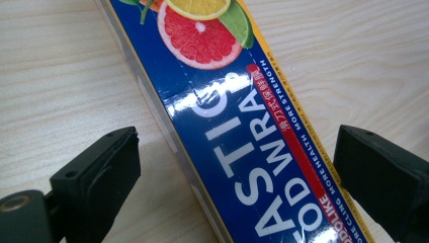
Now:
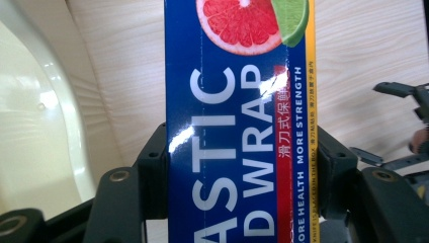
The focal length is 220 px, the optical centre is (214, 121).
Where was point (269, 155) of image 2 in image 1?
moved
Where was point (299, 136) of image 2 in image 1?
moved
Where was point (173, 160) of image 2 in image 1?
moved
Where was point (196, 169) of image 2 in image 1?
moved
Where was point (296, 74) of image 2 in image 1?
moved
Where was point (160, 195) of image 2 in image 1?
moved
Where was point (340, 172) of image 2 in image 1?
moved
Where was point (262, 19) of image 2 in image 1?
moved
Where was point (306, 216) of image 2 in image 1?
moved
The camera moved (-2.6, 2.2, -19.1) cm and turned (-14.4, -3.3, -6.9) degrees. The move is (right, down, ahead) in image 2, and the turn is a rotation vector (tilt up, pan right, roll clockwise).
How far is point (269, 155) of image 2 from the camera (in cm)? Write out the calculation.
In image 1: it moved, so can't triangulate
Estimated depth ~ 7.8 cm
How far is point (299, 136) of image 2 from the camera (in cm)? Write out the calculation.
In image 1: it moved, so can't triangulate
Estimated depth ~ 7.9 cm
